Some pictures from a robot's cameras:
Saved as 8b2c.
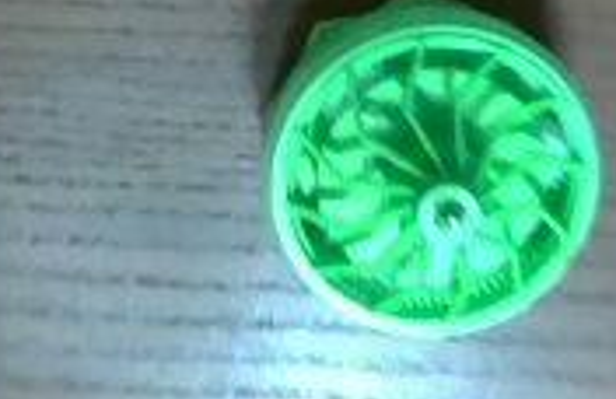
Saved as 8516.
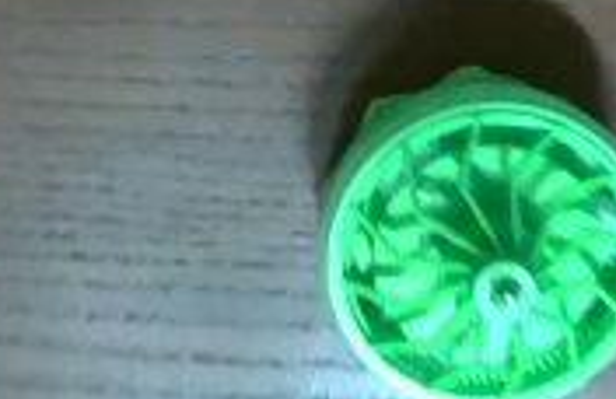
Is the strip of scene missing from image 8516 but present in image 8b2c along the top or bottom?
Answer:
Bottom
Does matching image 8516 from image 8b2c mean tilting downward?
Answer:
No
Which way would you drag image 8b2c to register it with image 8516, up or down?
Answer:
Down
